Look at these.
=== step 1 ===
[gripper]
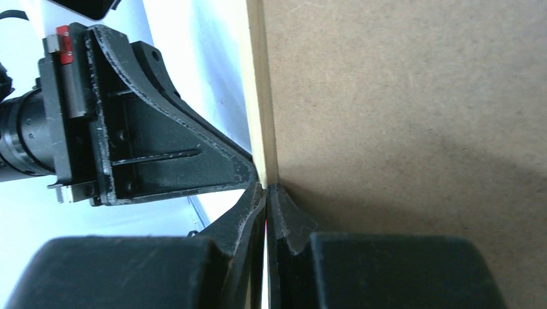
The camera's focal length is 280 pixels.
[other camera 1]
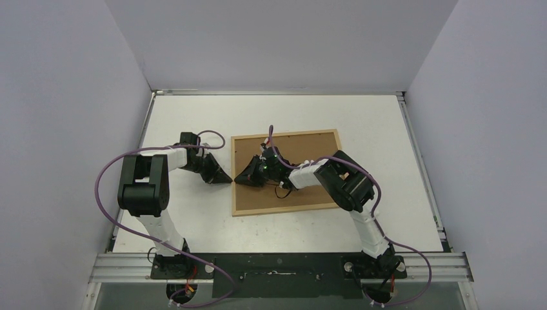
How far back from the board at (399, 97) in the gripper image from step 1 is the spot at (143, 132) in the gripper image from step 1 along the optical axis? 9.3 cm.
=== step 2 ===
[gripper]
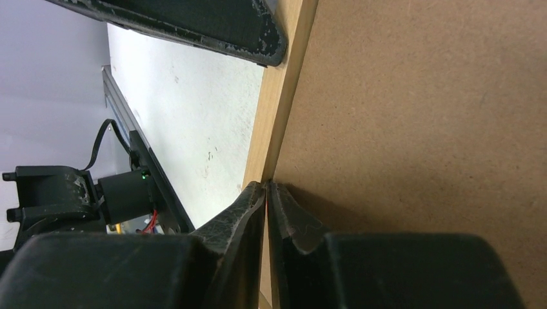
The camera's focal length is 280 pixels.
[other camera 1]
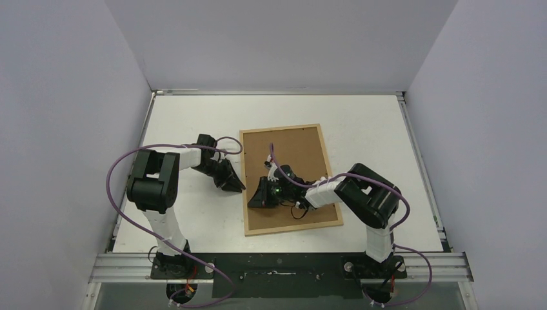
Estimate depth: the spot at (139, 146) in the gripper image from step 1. 16.8 cm.
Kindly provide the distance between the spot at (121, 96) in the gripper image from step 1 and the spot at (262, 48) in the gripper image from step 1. 9.4 cm.
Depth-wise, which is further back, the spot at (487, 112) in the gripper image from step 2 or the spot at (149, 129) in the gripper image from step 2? The spot at (149, 129) in the gripper image from step 2.
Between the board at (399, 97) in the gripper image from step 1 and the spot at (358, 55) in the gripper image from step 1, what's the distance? 1.8 cm.
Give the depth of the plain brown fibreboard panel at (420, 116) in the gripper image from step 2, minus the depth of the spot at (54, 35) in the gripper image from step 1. -5.6 cm.
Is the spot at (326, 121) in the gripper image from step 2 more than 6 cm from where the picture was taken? Yes.
